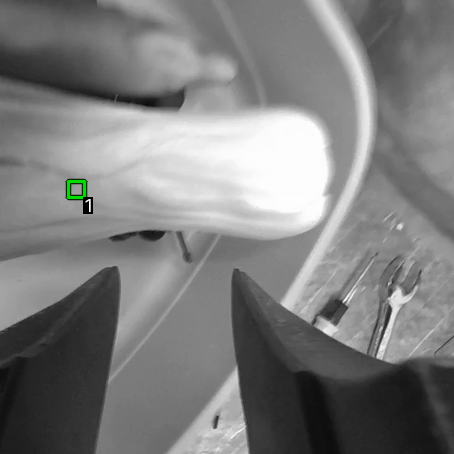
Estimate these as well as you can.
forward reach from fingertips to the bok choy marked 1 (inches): 0.9
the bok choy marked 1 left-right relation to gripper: left
